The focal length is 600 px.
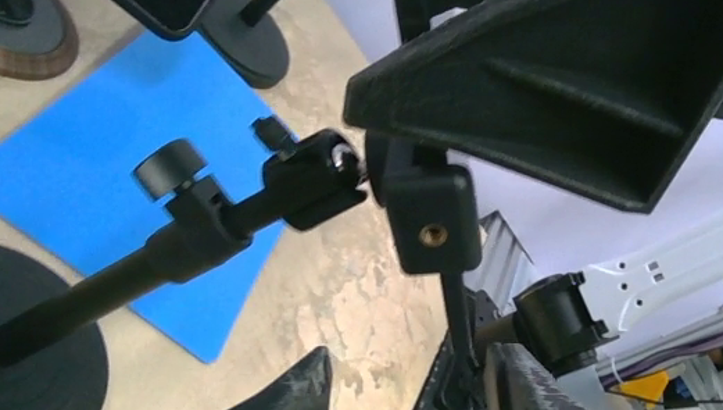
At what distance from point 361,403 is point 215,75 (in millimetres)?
282

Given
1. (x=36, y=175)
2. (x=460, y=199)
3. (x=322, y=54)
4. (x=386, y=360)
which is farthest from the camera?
(x=322, y=54)

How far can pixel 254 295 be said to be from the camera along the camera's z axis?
1.408 feet

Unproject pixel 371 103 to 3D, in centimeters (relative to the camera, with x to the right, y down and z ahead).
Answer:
(0.3, -2.3, 14.3)

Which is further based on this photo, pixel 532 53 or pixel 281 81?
pixel 281 81

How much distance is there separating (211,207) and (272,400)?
0.110 m

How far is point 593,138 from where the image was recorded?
14.1cm

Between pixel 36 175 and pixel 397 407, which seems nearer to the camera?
pixel 36 175

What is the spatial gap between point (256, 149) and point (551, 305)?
0.286 metres

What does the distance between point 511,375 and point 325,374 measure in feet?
0.136

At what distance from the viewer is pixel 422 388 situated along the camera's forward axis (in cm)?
52.0

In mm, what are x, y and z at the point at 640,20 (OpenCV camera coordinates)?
(60, -40, 124)

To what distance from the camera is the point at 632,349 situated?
0.845m

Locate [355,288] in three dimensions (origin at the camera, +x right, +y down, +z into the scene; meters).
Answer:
(-0.004, 0.073, 0.522)

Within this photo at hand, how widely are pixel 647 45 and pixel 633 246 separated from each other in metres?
0.740

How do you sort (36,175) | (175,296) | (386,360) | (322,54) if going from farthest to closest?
1. (322,54)
2. (386,360)
3. (175,296)
4. (36,175)

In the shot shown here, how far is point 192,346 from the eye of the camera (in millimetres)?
369

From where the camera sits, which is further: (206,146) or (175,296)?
(206,146)

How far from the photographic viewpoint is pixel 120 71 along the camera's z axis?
43.3 cm

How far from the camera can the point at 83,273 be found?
0.344 metres

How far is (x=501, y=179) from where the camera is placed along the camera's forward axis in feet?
2.733

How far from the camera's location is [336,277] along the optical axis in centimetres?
51.0

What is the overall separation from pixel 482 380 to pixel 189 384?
1.020 feet
